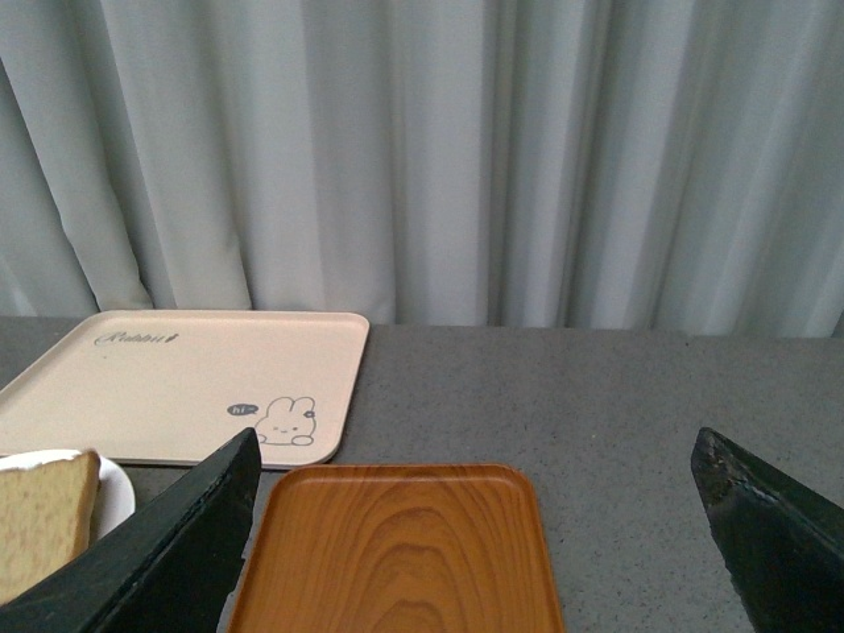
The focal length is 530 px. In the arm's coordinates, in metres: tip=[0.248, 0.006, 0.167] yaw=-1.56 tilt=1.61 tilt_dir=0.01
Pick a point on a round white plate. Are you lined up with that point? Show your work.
Round white plate: pixel (115, 497)
Spot straight below the gripper: below the picture
Offset right in the picture ≈ -0.247 m
Offset up in the picture ≈ 0.208 m
Picture right, in the arm's axes = (cos(yaw), sin(yaw)) = (cos(-1.56), sin(-1.56)) = (0.011, -1.000)
Picture up, in the arm's axes = (-sin(yaw), cos(yaw)) = (1.000, 0.011)
Move = offset right * picture right + offset up * picture up = -0.247 * (0.011, -1.000) + 0.208 * (1.000, 0.011) = (0.205, 0.249) m
Goal = tip + move = (0.248, 0.006) + (0.205, 0.249) = (0.453, 0.255) m
Distance to move = sqrt(0.205^2 + 0.249^2) = 0.323 m
Lined up (within 0.02 m)? 0.323 >= 0.02, so no
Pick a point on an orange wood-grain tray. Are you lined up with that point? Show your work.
Orange wood-grain tray: pixel (364, 547)
Spot straight below the gripper: below the picture
Offset right in the picture ≈ -0.060 m
Offset up in the picture ≈ 0.194 m
Picture right, in the arm's axes = (cos(yaw), sin(yaw)) = (cos(-1.56), sin(-1.56)) = (0.011, -1.000)
Picture up, in the arm's axes = (-sin(yaw), cos(yaw)) = (1.000, 0.011)
Move = offset right * picture right + offset up * picture up = -0.060 * (0.011, -1.000) + 0.194 * (1.000, 0.011) = (0.193, 0.062) m
Goal = tip + move = (0.248, 0.006) + (0.193, 0.062) = (0.441, 0.068) m
Distance to move = sqrt(0.193^2 + 0.062^2) = 0.203 m
Lined up (within 0.02 m)? 0.203 >= 0.02, so no
